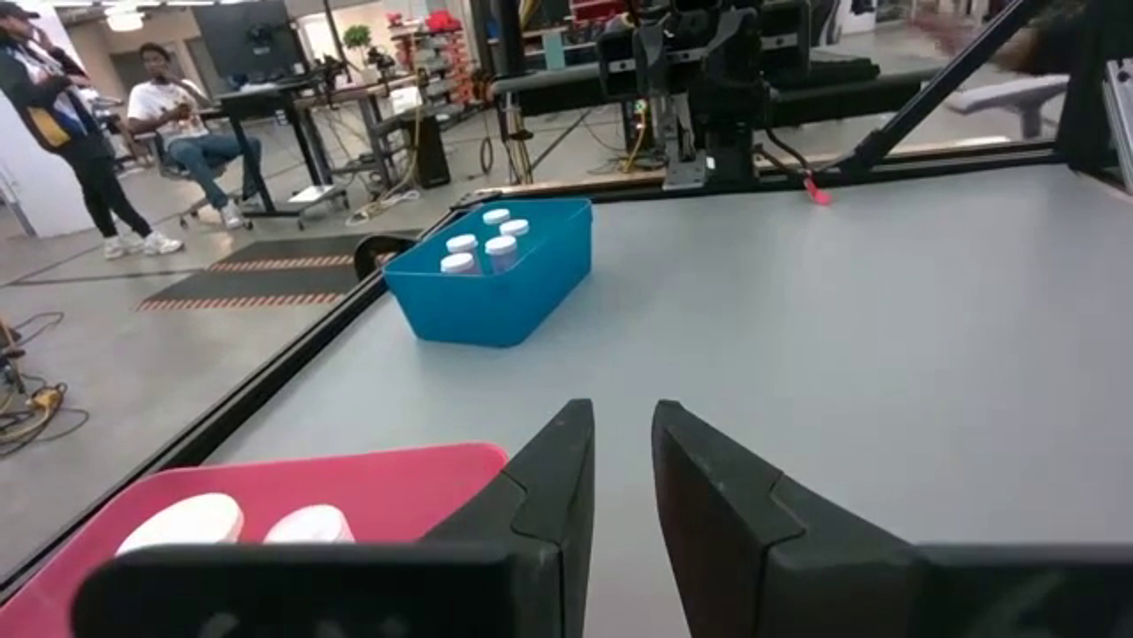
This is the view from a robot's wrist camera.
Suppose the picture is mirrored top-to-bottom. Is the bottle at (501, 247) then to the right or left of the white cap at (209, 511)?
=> Right
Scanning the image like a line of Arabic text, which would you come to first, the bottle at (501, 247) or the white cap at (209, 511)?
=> The bottle
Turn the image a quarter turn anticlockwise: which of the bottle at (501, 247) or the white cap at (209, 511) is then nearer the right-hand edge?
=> The white cap
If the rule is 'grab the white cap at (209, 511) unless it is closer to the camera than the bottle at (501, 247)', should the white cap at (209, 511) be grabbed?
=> No
